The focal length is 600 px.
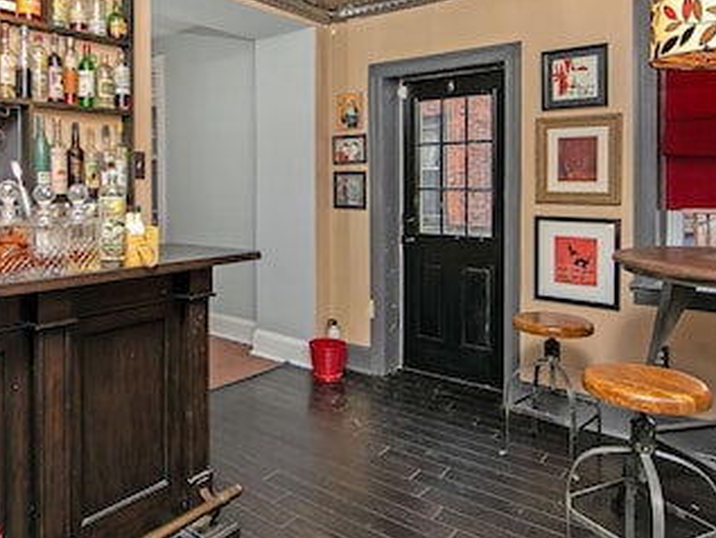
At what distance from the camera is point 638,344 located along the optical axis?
3722 millimetres

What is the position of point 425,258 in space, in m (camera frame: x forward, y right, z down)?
(4.56, 0.46, -0.10)

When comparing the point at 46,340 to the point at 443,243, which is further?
the point at 443,243

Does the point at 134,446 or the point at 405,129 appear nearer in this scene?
the point at 134,446

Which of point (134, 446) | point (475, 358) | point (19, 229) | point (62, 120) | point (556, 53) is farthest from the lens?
point (475, 358)

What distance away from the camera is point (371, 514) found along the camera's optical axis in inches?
107

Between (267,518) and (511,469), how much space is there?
1.26m

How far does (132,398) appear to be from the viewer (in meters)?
2.05

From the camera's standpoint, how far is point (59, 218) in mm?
1818

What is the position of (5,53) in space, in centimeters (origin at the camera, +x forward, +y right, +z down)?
(225, -148, -90)

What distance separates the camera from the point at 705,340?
140 inches

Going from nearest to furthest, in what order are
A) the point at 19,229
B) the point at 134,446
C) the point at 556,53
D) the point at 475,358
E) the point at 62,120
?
the point at 19,229 → the point at 134,446 → the point at 62,120 → the point at 556,53 → the point at 475,358

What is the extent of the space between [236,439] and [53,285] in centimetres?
194

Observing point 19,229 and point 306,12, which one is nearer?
point 19,229

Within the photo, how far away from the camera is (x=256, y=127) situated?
4.77m

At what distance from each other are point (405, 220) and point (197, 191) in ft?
6.55

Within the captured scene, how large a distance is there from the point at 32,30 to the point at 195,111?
2922mm

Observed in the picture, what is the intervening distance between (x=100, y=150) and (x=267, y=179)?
2048 millimetres

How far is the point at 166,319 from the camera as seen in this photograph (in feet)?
7.01

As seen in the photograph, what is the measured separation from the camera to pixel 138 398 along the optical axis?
2078 mm

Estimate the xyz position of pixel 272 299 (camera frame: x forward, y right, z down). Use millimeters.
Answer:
(4856, -711, 225)

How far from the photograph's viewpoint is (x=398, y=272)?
15.3 ft

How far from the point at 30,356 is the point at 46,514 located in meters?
0.47
